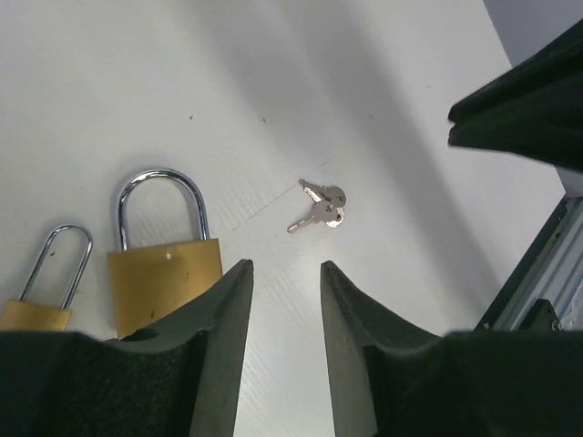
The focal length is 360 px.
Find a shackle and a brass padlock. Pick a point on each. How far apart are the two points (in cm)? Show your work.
Shackle: pixel (150, 173), depth ~ 22.8 cm
Brass padlock: pixel (157, 279), depth ~ 20.9 cm
Offset across the image ~ 6.7 cm
Depth offset = 22.8 - 20.9 = 1.9 cm
Straight-line distance = sqrt(offset across the image**2 + depth offset**2) = sqrt(6.7**2 + 1.9**2) = 7.0 cm
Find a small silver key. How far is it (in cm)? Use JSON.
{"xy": [319, 193], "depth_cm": 28.9}
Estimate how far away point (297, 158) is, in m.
0.282
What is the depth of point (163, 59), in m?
0.238
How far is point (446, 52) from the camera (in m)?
0.384
